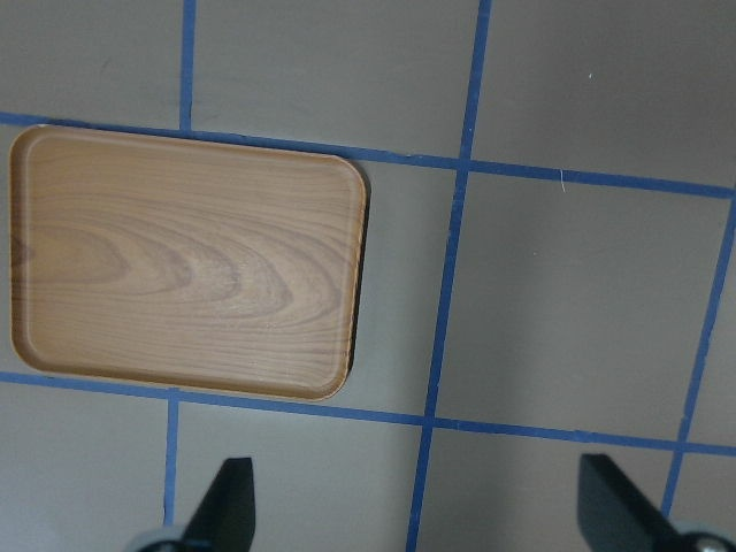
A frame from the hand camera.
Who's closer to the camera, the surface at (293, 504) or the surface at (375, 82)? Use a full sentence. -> Of the surface at (293, 504) and the surface at (375, 82), the lower depth value goes to the surface at (375, 82).
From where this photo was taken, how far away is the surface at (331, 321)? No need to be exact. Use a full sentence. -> The camera is separated from the surface at (331, 321) by 487 millimeters.
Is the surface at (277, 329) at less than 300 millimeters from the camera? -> Nope.
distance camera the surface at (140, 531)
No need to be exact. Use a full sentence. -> As far as I can tell, the surface at (140, 531) is 533 millimeters from the camera.
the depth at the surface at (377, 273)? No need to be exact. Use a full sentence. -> The picture puts the surface at (377, 273) at a depth of 481 millimeters.
